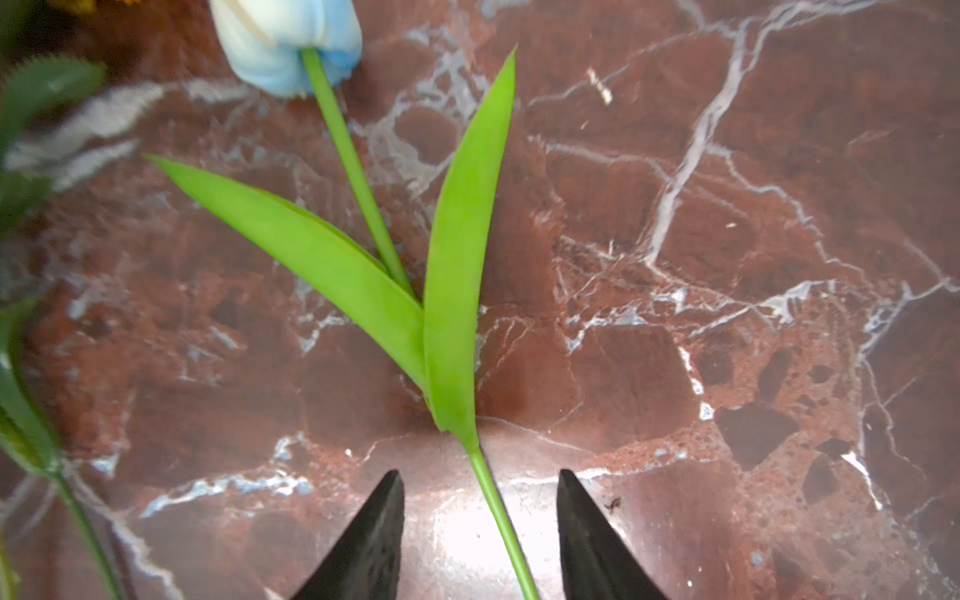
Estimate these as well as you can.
How far are the fingers' ends from the pale-blue tulip at (451,311) (centimetres)? Round it. Answer in JSON. Answer: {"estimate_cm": 5}
How far off is the pale blue tulip at (454,270) from the fingertips in each gripper direction (centimetres)? Round it. Answer in JSON. Positive means right and up and forward. Answer: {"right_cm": -1, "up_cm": 5, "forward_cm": 3}
